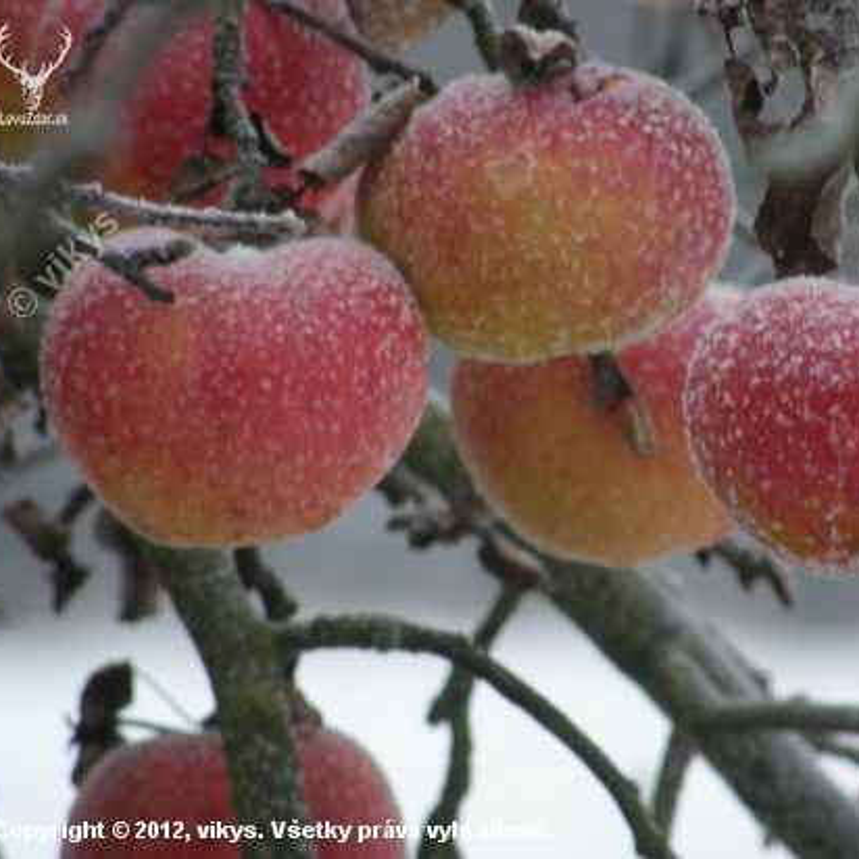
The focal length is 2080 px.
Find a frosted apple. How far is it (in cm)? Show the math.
Pixel: (234, 388)
Edges: (46, 409), (426, 363)
Size in the image = √((426 − 46)² + (409 − 363)²) = 383 px
Actual size ≈ 7.0 cm
Distance from the camera = focal length × actual size ÷ size in the image = 2080 × 7.0 ÷ 383 = 38.0 cm
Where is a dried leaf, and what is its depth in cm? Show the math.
Pixel: (101, 716)
Edges: (78, 782), (119, 664)
Size in the image = √((119 − 78)² + (782 − 664)²) = 125 px
Actual size ≈ 3.1 cm
Distance from the camera = focal length × actual size ÷ size in the image = 2080 × 3.1 ÷ 125 = 51.6 cm
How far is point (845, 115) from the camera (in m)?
0.352
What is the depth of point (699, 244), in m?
0.400
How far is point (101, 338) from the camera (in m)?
0.382
